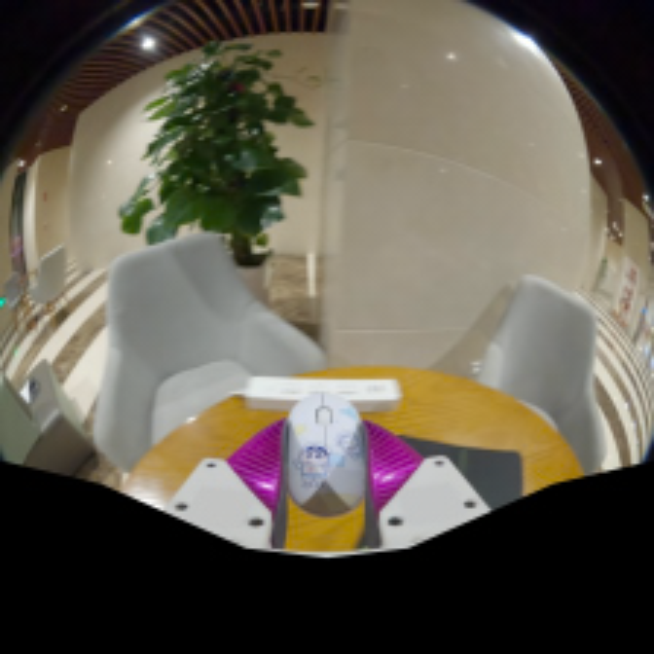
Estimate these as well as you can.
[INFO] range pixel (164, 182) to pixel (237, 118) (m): 0.510
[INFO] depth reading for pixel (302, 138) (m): 2.385
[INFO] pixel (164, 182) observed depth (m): 0.982
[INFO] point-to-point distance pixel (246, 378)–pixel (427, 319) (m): 0.681
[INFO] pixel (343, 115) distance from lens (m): 0.542
